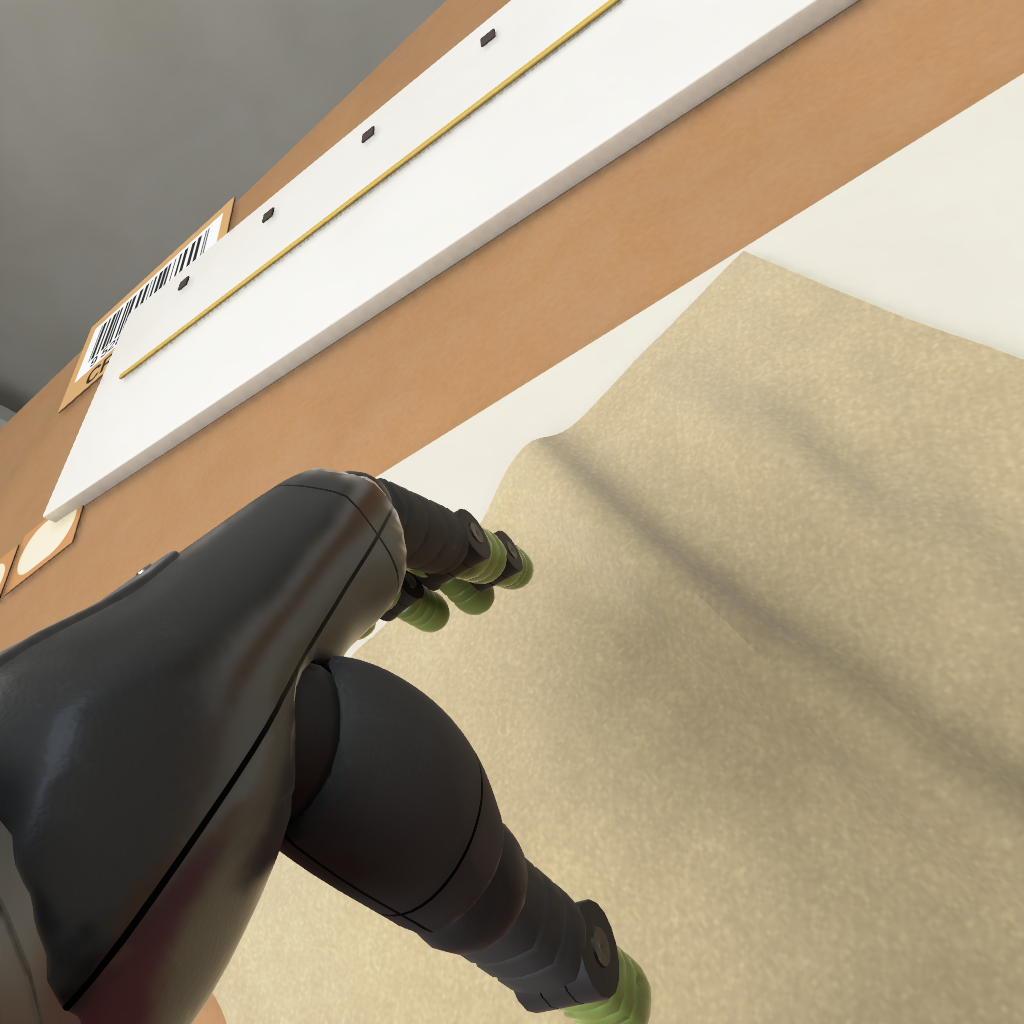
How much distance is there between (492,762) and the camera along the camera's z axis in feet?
0.936

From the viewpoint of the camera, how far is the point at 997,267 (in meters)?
0.267

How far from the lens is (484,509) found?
1.207 feet

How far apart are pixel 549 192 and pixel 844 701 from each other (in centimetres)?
42.1

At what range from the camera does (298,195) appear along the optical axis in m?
0.803

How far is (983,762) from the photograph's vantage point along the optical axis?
195 millimetres

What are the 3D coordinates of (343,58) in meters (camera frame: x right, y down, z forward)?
(-0.373, -1.003, 1.489)

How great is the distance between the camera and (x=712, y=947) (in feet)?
0.728

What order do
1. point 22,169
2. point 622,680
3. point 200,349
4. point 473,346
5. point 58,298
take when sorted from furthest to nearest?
point 58,298, point 22,169, point 200,349, point 473,346, point 622,680

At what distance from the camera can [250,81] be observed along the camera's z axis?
1.480 metres

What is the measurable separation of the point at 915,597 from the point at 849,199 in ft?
0.693

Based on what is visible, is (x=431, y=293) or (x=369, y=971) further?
(x=431, y=293)

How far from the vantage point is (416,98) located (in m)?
0.731

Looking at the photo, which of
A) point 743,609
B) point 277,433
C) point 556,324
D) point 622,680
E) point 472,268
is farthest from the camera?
point 277,433

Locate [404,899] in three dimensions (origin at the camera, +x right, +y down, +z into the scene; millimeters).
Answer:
(-16, 58, 101)

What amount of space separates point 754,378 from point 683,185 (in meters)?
0.193

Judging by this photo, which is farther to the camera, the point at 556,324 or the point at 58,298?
the point at 58,298

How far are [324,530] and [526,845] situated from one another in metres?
0.196

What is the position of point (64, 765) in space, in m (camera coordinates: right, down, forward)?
(-0.043, 0.025, 0.065)

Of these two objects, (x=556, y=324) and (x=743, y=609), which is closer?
(x=743, y=609)

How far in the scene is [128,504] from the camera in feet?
2.277

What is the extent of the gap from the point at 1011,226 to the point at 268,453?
512 millimetres

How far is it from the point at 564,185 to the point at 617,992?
49.5cm
